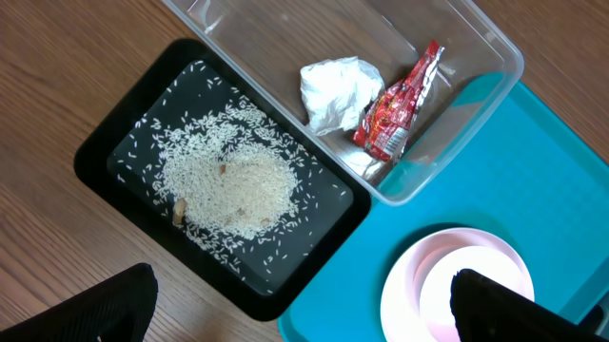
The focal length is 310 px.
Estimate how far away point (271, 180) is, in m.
0.358
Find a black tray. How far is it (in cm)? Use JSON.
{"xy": [105, 142], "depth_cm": 33.0}
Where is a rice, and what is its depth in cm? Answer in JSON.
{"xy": [229, 185], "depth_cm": 35.5}
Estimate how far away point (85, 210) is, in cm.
35.0
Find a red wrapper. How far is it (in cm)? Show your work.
Position in the image: (400, 108)
Edge pixels: (370, 155), (442, 46)
Span in the image = sqrt((442 - 370)^2 + (155 - 46)^2) = 131 px
True span ≈ 13.6 cm
Distance from the camera = focal length * true span / span in the image = 310 * 13.6 / 131 = 32.2 cm
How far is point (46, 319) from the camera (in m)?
0.060
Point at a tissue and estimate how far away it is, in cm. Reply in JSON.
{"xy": [333, 90], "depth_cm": 31.8}
